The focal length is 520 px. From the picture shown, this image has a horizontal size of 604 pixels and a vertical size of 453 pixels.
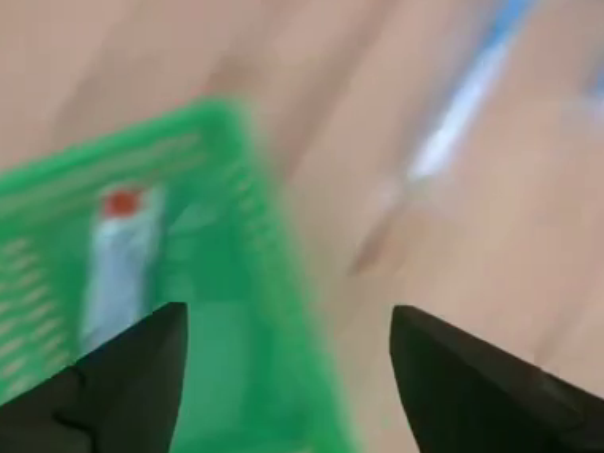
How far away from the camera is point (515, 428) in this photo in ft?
0.224

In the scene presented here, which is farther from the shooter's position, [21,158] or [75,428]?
[21,158]

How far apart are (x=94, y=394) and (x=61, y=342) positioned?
16.0 cm

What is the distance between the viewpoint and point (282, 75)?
0.215 m

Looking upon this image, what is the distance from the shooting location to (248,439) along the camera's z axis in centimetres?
21.7

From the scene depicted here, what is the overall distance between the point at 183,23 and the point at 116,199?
0.080 metres

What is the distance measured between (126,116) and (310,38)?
0.083 metres

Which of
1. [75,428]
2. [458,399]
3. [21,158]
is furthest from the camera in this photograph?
[21,158]

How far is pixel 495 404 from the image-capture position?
0.073m

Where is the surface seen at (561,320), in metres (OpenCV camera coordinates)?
(0.110, 0.040, 0.229)

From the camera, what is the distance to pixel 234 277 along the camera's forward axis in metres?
0.213

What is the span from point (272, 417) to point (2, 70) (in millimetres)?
186

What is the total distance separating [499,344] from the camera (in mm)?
228

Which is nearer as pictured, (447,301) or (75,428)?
(75,428)

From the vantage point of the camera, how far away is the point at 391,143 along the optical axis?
219 mm

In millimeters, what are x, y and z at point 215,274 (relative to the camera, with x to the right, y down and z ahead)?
(-36, 20, 212)

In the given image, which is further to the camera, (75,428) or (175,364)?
(175,364)

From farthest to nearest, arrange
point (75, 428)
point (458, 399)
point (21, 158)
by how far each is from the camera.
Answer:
point (21, 158)
point (458, 399)
point (75, 428)

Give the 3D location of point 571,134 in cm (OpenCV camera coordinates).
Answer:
(11.1, -3.8, 22.5)

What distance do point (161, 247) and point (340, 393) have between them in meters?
0.099

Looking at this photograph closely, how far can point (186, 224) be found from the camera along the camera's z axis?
0.211 metres

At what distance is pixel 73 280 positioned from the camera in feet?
0.674

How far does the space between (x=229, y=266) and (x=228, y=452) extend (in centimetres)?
8.0
